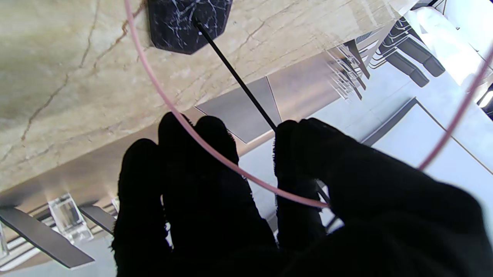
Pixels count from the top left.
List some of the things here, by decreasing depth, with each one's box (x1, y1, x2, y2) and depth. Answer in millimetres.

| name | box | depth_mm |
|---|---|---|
| clear acrylic block | [48, 194, 94, 244] | 339 |
| black marble octagonal base | [148, 0, 233, 55] | 211 |

